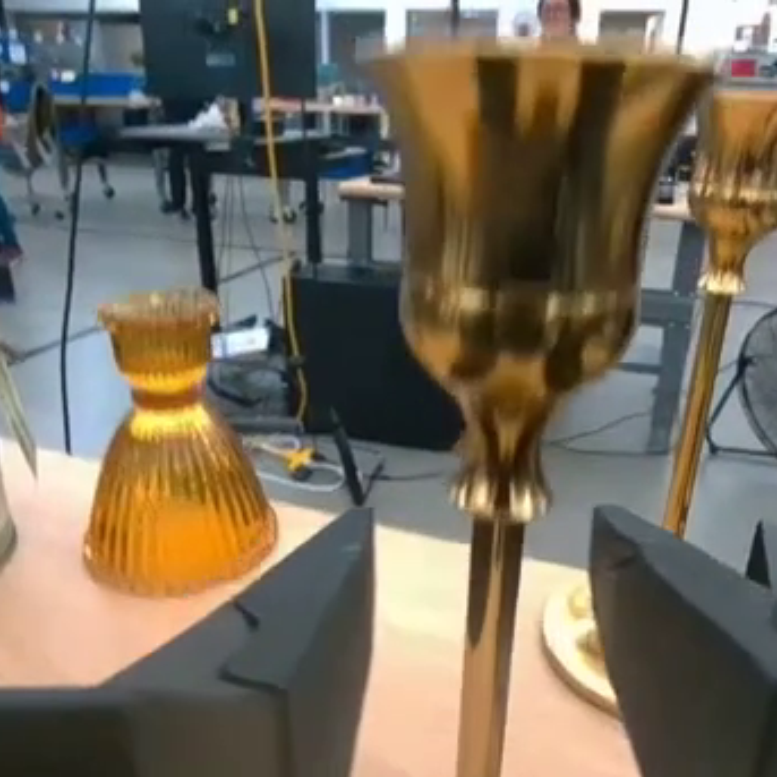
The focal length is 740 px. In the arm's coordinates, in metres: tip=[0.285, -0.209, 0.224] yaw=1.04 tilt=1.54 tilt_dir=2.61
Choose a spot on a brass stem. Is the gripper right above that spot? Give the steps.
Brass stem: at (497, 544)
Where the gripper would land: (479, 694)
Error right in the picture ≈ 0.000 m
Error up in the picture ≈ -0.008 m, after correcting for the viewing angle (in raw pixels, the point is above the landing spot)
Picture right, in the arm's axes = (cos(yaw), sin(yaw)) = (cos(1.04), sin(1.04)) = (0.506, 0.862)
Picture up, in the arm's axes = (-sin(yaw), cos(yaw)) = (-0.862, 0.506)
Move = error right × picture right + error up × picture up = 0.000 × (0.506, 0.862) + (-0.008) × (-0.862, 0.506) = (0.007, -0.004) m
Goal = tip + move = (0.285, -0.209) + (0.007, -0.004) = (0.292, -0.213) m
Distance to move = √(0.007² + (-0.004)²) = 0.008 m
Lined up (within 0.02 m)? 0.008 < 0.02, so yes
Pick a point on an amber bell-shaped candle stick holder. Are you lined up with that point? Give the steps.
Amber bell-shaped candle stick holder: at (184, 524)
Where the gripper would land: (479, 694)
Error right in the picture ≈ -0.089 m
Error up in the picture ≈ 0.124 m
Picture right, in the arm's axes = (cos(yaw), sin(yaw)) = (cos(1.04), sin(1.04)) = (0.506, 0.862)
Picture up, in the arm's axes = (-sin(yaw), cos(yaw)) = (-0.862, 0.506)
Move = error right × picture right + error up × picture up = -0.089 × (0.506, 0.862) + 0.124 × (-0.862, 0.506) = (-0.152, -0.014) m
Goal = tip + move = (0.285, -0.209) + (-0.152, -0.014) = (0.133, -0.223) m
Distance to move = √((-0.152)² + (-0.014)²) = 0.153 m
Lined up (within 0.02 m)? 0.153 ≥ 0.02, so no
